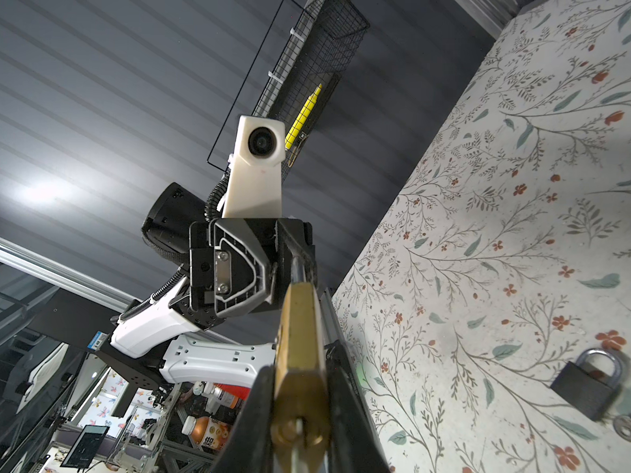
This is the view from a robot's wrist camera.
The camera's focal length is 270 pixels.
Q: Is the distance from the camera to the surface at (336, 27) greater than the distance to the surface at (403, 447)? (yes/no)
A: yes
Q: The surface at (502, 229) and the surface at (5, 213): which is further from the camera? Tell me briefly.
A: The surface at (5, 213) is further.
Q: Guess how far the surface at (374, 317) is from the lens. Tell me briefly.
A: Somewhere near 52.0 cm.
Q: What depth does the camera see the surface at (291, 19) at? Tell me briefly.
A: Roughly 55.2 cm from the viewpoint.
